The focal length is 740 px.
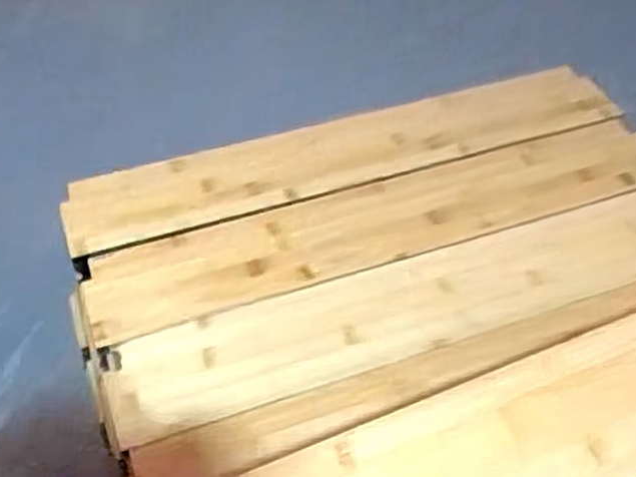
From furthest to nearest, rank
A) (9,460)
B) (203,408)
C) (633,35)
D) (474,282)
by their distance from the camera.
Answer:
(9,460), (633,35), (474,282), (203,408)

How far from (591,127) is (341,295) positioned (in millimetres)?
453

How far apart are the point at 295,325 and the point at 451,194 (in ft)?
0.91

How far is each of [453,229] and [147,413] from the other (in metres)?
0.41

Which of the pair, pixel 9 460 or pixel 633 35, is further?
pixel 9 460

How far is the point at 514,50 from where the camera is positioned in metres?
1.20

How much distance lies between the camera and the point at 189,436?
687 millimetres

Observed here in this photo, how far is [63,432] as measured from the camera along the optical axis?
4.959ft

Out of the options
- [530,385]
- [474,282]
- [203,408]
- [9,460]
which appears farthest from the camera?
[9,460]

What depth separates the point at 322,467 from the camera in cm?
52.3

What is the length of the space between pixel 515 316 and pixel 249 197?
337 mm

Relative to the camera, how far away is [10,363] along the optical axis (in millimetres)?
1611

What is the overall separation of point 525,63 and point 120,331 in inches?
31.72

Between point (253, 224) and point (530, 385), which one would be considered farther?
point (253, 224)

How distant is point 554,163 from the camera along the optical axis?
960 millimetres

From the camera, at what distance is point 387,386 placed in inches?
28.72

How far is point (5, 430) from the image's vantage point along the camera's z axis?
1.50 metres

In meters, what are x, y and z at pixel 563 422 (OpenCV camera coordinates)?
(0.185, 0.139, 0.565)

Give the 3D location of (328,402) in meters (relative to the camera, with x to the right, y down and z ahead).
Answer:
(0.010, 0.159, 0.717)

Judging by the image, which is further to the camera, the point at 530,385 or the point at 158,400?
the point at 158,400

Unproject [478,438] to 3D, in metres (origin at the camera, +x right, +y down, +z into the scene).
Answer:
(0.118, 0.147, 0.549)

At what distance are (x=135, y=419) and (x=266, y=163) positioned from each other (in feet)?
1.21

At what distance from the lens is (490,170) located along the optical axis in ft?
3.11
